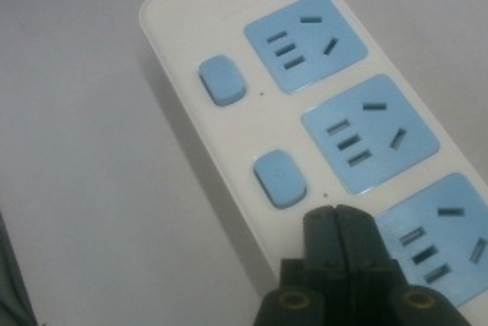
In which direction, left or right, would the power strip travel across the frame if it were brought toward the middle?
Left.
To make the power strip bump the small blue square button at (222, 78) by a sideways shove, should the shove go rightward or leftward, as the camera sees it?
Leftward.
In pixel coordinates where y counts downward from the top row, which of the small blue square button at (222, 78) or the power strip has the larger y value?
The power strip.
